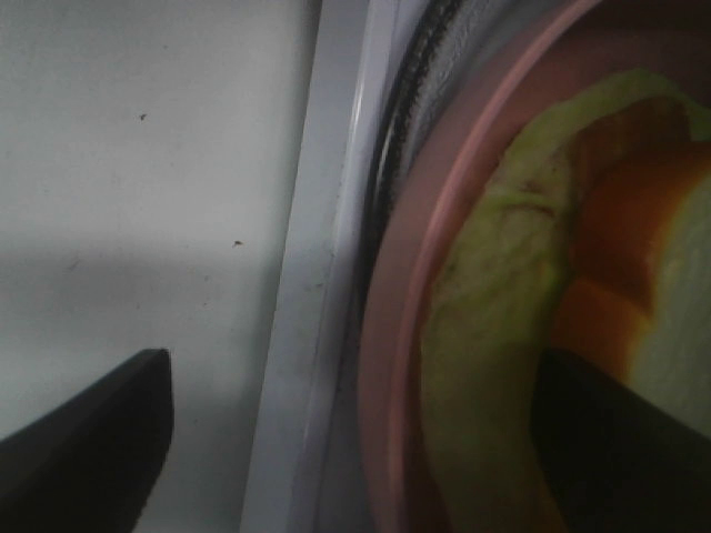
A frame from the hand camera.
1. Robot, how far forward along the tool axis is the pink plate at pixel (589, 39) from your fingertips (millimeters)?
around 45 millimeters
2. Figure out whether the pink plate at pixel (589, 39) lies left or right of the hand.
right
